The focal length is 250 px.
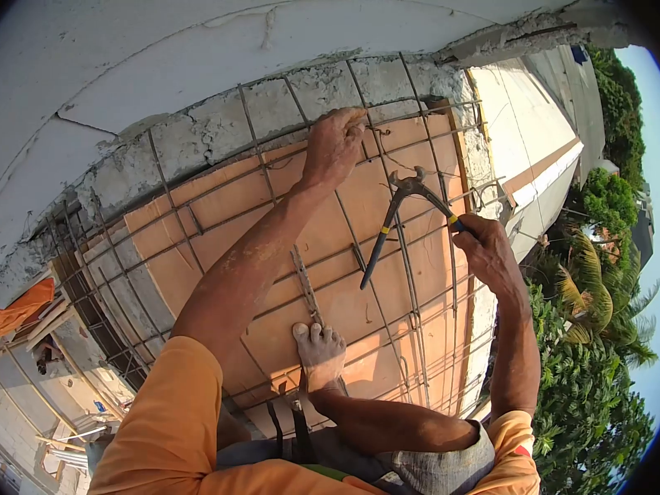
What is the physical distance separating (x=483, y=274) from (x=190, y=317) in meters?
0.335

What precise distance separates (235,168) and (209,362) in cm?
27.7

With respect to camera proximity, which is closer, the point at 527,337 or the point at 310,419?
the point at 527,337

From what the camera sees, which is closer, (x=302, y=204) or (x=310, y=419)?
(x=302, y=204)

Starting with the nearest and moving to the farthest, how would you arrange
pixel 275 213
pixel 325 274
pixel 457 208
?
pixel 275 213 < pixel 325 274 < pixel 457 208

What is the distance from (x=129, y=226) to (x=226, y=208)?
0.179 metres

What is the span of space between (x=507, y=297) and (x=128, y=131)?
1.833ft

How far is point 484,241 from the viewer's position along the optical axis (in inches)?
10.53

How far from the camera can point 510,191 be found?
392.1 centimetres

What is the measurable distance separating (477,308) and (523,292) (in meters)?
0.416

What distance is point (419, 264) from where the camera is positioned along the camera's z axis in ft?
1.677

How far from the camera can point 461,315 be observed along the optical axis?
631 mm

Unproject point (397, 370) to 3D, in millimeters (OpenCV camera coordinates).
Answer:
(179, 318, 588)

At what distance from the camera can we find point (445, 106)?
1.386 feet

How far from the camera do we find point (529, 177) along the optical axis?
4091 mm

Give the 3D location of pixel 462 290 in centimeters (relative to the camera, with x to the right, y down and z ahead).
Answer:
(34.3, 10.9, 58.4)

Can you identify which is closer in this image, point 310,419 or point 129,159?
point 129,159

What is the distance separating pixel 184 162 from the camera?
0.335 m

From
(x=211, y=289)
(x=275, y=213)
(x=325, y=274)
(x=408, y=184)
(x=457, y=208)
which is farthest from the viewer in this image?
(x=457, y=208)

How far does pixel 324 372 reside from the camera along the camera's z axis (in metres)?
0.450

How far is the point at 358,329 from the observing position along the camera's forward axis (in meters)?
0.517

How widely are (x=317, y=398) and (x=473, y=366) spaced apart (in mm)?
596

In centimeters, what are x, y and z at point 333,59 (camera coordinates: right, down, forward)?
(1.1, -30.9, 33.1)
